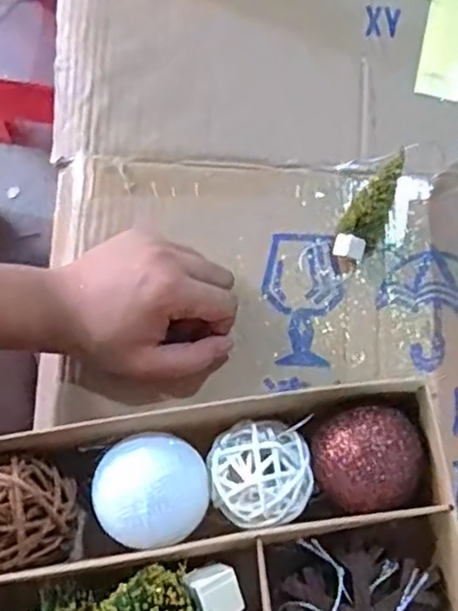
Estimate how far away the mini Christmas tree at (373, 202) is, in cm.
46.3
